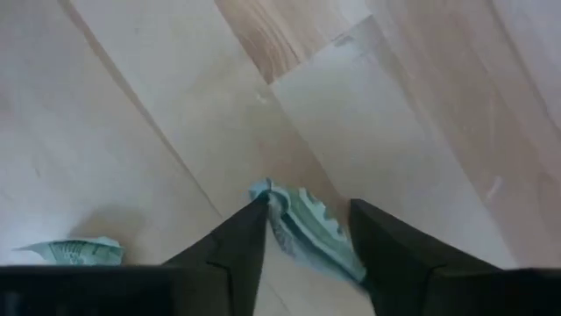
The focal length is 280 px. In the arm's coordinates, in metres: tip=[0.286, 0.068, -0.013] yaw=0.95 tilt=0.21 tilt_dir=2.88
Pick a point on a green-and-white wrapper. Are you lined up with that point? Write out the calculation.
Green-and-white wrapper: pixel (308, 230)
Where the gripper would land: (308, 207)
Offset right in the picture ~ -0.001 m
Offset up in the picture ~ -0.004 m
Picture right, in the arm's axes = (cos(yaw), sin(yaw)) = (cos(0.95), sin(0.95)) = (0.582, 0.813)
Picture up, in the arm's axes = (-sin(yaw), cos(yaw)) = (-0.813, 0.582)
Move = offset right * picture right + offset up * picture up = -0.001 * (0.582, 0.813) + (-0.004) * (-0.813, 0.582) = (0.003, -0.003) m
Target = tip + move = (0.286, 0.068) + (0.003, -0.003) = (0.289, 0.065) m
Length of the move = sqrt(0.003**2 + (-0.003)**2) = 0.004 m
Lined up (within 0.02 m)? 0.004 < 0.02, so yes
